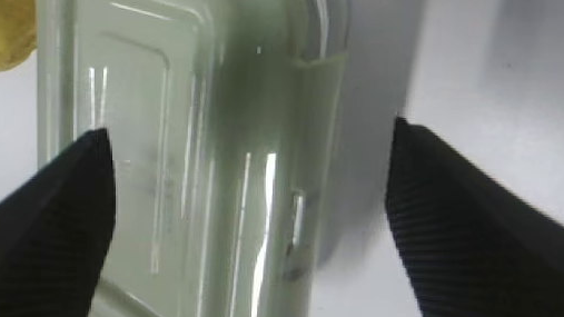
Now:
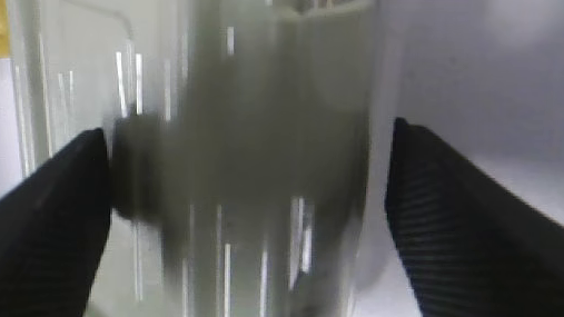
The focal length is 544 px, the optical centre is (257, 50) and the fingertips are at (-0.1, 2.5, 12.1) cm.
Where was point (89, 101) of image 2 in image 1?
[122, 114]
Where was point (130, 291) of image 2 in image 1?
[149, 266]
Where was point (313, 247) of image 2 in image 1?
[301, 227]
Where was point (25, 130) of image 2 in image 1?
[51, 134]
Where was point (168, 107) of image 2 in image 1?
[200, 124]
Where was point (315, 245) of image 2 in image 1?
[302, 225]
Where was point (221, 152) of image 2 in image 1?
[242, 155]
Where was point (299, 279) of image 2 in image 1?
[290, 250]
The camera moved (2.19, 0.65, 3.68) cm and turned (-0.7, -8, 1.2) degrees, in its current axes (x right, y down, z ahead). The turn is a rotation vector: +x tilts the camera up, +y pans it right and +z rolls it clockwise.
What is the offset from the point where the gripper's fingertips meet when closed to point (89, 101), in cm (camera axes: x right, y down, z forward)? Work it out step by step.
In image 1: (122, 114)
Lens distortion: small
Without the rotation = (122, 114) rotated by (0.7, 8, -1.2) degrees = (202, 108)
Shift in x = 202 - 89 = 113 px
Pixels from centre = 202 - 257 = -55 px
Depth = (focal length * move right - pixels from centre * move ahead) / shift = (544 * 2.19 - (-55) * 3.68) / 113 = (1191.36 - (-202.4)) / 113 = 1393.76 / 113 = 12.3 cm
Right of the camera = (x - centre x) * depth / focal length = (89 - 257) * 12.3 / 544 = -3.8 cm
Down from the camera = (y - centre y) * depth / focal length = (101 - 50) * 12.3 / 544 = 1.2 cm
From the fingertips = (right, down, depth) - fingertips = (-3.8, 1.2, 12.3) - (-0.1, 2.5, 12.1) = (-3.7, -1.3, 0.2) cm
Between the fingers? maybe
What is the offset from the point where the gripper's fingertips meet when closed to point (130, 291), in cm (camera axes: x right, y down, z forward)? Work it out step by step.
In image 1: (149, 266)
Lens distortion: small
Without the rotation = (149, 266) rotated by (0.7, 8, -1.2) degrees = (231, 256)
Shift in x = 231 - 130 = 101 px
Pixels from centre = 231 - 257 = -26 px
Depth = (focal length * move right - pixels from centre * move ahead) / shift = (544 * 2.19 - (-26) * 3.68) / 101 = (1191.36 - (-95.68)) / 101 = 1287.04 / 101 = 12.7 cm
Right of the camera = (x - centre x) * depth / focal length = (130 - 257) * 12.7 / 544 = -3.0 cm
Down from the camera = (y - centre y) * depth / focal length = (291 - 50) * 12.7 / 544 = 5.6 cm
From the fingertips = (right, down, depth) - fingertips = (-3.0, 5.6, 12.7) - (-0.1, 2.5, 12.1) = (-2.9, 3.1, 0.6) cm
Between the fingers? no
